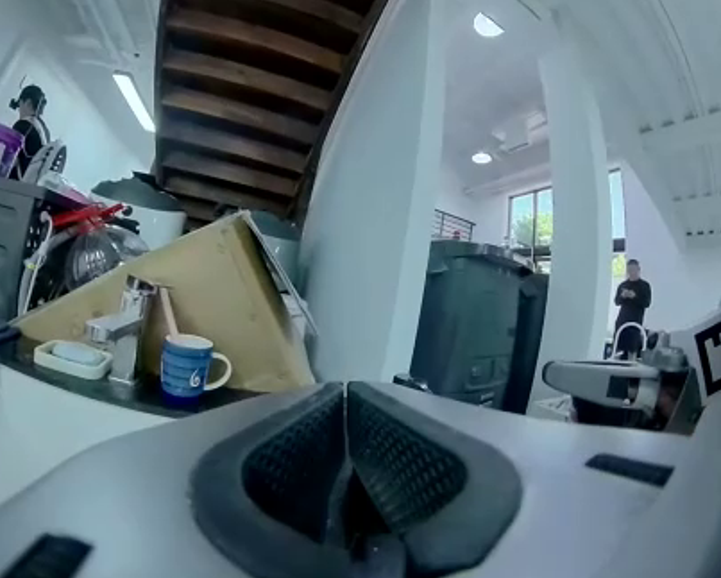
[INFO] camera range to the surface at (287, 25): 45 inches
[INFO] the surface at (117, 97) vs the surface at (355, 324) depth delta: 33 inches
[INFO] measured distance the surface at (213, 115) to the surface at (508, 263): 79 inches
